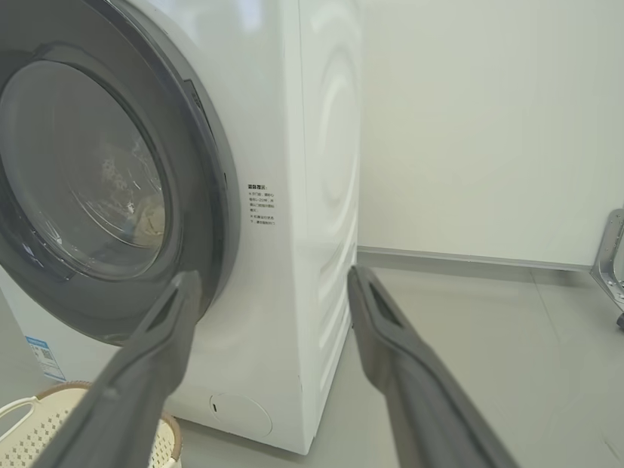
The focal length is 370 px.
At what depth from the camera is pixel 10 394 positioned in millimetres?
739

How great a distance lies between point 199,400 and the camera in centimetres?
60.5

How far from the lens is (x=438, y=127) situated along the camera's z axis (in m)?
0.961

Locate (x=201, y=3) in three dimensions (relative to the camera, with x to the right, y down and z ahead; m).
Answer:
(-0.102, -0.214, 0.334)

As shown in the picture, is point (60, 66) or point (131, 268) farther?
point (131, 268)

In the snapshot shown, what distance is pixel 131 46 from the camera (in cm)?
33.7

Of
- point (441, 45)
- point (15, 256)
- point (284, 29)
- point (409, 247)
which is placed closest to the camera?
point (284, 29)

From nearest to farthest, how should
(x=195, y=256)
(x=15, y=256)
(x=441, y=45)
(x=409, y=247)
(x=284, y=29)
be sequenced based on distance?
(x=284, y=29) < (x=195, y=256) < (x=15, y=256) < (x=441, y=45) < (x=409, y=247)

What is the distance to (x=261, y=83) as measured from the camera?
1.156 feet

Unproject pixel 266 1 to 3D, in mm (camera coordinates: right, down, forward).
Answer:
(-39, -203, 320)

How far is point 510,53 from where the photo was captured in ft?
2.835

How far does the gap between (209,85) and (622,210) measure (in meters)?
1.046

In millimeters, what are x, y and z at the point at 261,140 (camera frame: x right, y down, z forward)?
(-51, -95, 377)

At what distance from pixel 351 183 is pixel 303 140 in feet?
1.032

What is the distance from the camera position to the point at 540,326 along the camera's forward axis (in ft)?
3.043

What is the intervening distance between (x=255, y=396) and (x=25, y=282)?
400mm

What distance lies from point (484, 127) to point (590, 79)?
0.226 meters

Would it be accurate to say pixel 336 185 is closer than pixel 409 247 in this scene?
Yes

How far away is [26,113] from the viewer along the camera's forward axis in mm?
484

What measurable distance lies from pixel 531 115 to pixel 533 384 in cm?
59.4

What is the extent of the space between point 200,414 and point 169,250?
33.1cm

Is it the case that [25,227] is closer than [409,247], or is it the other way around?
[25,227]

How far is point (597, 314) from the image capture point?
96.4 cm
